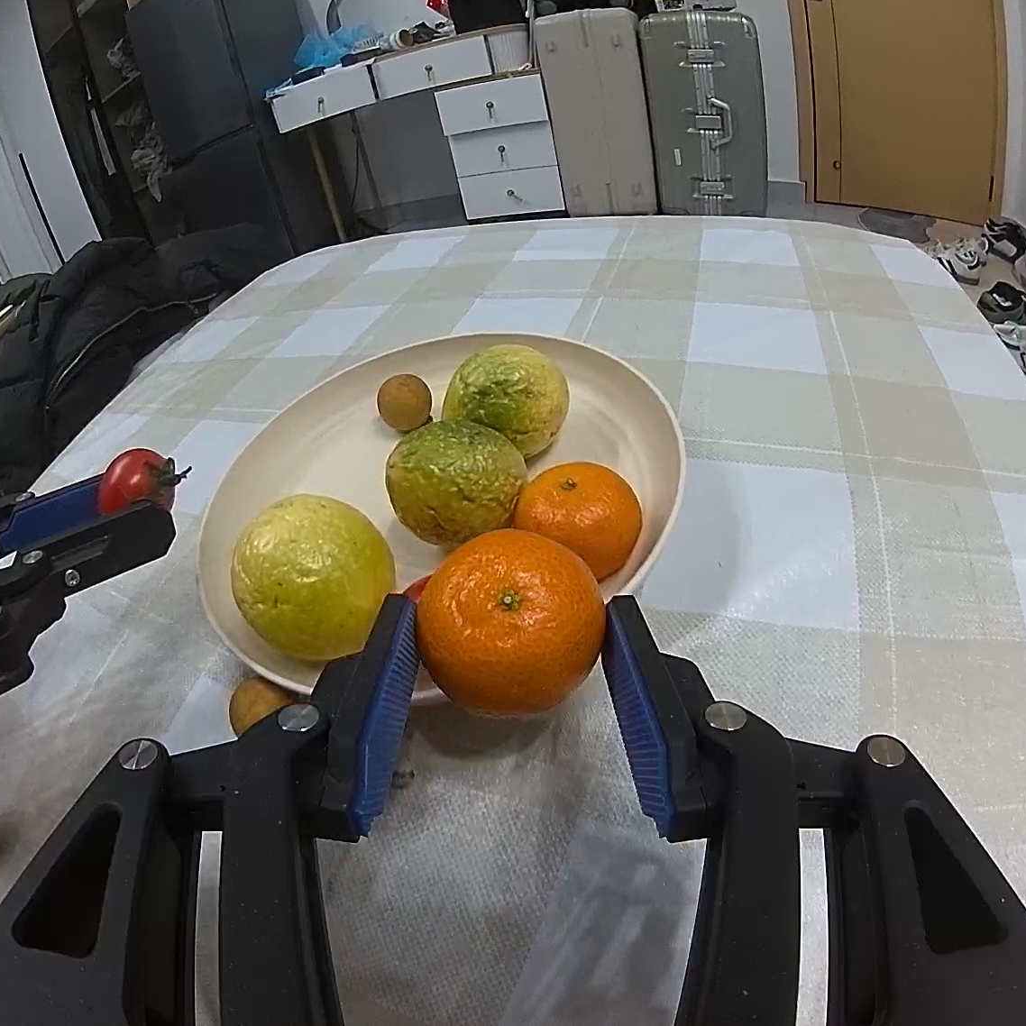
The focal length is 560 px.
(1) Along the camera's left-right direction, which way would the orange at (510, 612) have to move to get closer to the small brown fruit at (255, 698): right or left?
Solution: left
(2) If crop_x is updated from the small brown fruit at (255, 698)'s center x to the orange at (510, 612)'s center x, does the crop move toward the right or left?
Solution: right
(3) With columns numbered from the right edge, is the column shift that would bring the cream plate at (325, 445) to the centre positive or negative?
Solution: negative
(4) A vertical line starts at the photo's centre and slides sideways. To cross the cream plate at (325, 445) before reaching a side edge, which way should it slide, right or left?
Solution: left
